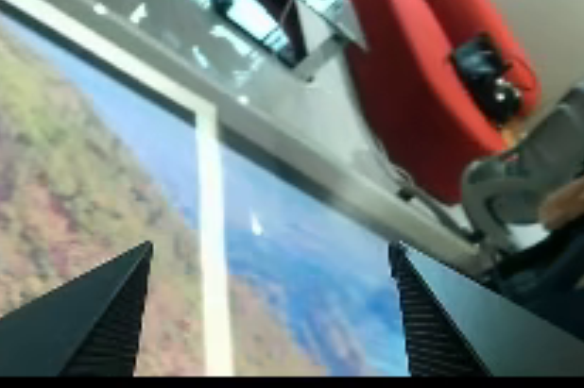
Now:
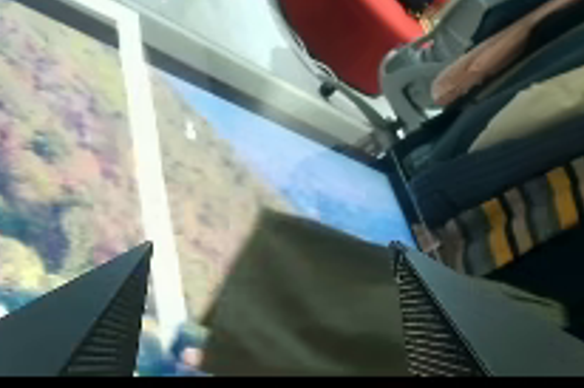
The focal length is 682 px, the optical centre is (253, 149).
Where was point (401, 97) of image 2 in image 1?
[483, 209]
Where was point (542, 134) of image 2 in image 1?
out of view
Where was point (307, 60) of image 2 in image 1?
[386, 165]
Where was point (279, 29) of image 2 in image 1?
[361, 132]
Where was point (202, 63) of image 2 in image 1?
[321, 176]
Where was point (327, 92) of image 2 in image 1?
[406, 197]
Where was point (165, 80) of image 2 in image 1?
[290, 194]
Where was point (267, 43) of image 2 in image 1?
[348, 145]
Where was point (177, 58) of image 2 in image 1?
[299, 170]
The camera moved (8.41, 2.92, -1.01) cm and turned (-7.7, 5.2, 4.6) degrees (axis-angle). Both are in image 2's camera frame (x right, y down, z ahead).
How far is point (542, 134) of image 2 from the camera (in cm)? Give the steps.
Match in image 1: out of view, so can't triangulate
Depth ≈ 129.2 cm
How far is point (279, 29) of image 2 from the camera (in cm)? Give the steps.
Match in image 1: (361, 132)
Lens distortion: small
Corrected for the turn = (361, 132) rotated by (7.7, -5.2, -4.6) degrees = (294, 34)
Parallax in x = 294 - 279 = 15 px
Pixels from centre = 294 - 253 = 41 px
Depth = (focal length * move right - pixels from centre * move ahead) / parallax = (682 * 8.41 - 41 * (-1.01)) / 15 = (5735.62 - (-41.41)) / 15 = 5777.03 / 15 = 385.1 cm
